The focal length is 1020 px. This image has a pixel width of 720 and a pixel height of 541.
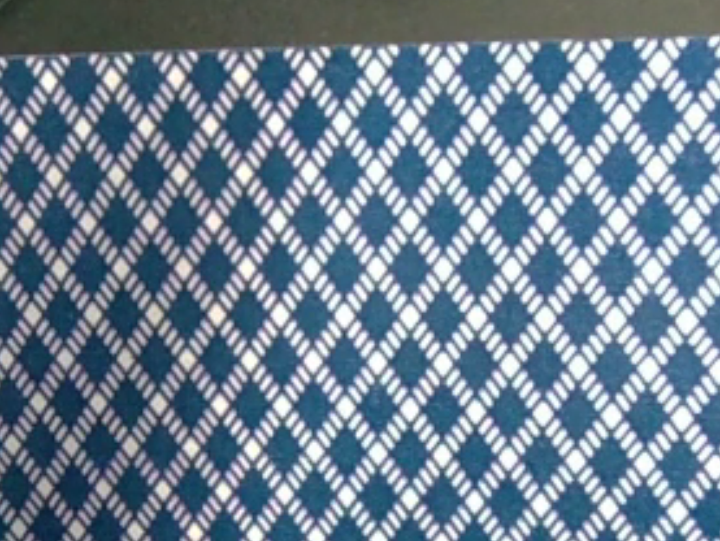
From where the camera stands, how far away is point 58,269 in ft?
0.225

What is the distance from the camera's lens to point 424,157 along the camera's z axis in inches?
2.64

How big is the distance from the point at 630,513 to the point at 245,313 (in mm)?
29

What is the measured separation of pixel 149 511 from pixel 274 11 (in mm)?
183

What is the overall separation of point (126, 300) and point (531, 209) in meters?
0.028

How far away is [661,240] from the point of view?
6.7cm

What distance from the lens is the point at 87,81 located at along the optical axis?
0.215 ft

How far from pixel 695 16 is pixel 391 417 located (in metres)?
0.193

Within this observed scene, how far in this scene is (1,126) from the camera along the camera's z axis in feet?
0.218

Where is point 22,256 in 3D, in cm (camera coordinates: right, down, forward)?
(-2.3, -0.1, 6.8)

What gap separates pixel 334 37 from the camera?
9.32 inches

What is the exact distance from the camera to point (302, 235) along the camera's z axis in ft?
0.224

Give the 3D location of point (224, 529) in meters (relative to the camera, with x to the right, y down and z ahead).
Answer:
(-0.009, 0.018, 0.070)

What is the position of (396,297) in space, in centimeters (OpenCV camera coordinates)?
(0.2, 0.2, 6.8)

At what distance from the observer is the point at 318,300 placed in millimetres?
68

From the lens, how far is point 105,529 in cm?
7.0

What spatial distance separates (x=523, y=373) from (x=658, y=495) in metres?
0.012
